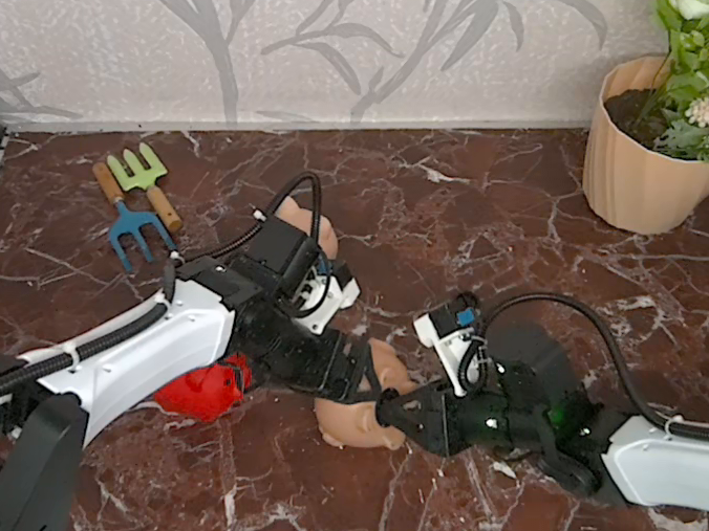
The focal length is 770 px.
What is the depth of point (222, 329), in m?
0.620
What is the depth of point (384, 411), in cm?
83.3
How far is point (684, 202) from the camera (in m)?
1.029
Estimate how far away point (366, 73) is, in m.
1.199
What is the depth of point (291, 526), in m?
0.848
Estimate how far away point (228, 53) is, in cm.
117.3
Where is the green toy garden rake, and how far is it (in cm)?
(147, 177), 115.5 cm
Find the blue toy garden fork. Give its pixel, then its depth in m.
(125, 222), 1.100 m
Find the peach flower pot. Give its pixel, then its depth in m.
(632, 183), 1.004 m
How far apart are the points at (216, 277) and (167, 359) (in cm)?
10.4
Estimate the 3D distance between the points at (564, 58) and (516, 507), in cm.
66.0
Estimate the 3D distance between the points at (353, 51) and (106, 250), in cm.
46.6
